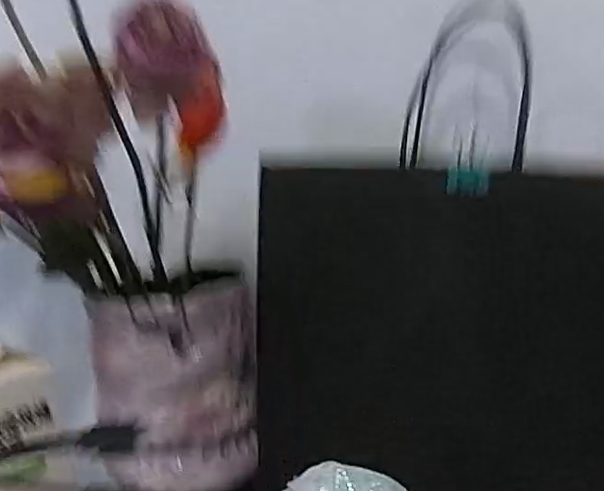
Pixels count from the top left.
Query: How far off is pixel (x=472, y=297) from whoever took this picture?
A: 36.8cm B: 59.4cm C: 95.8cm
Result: A
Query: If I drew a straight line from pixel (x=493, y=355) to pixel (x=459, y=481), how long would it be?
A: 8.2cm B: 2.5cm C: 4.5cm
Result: A
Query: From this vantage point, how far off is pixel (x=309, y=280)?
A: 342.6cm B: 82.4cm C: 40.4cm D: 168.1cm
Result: C
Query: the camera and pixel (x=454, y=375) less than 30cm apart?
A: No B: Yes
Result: A
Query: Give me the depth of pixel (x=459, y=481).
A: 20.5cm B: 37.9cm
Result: B
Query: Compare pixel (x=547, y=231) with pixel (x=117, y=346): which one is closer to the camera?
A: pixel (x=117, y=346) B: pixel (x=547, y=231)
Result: B
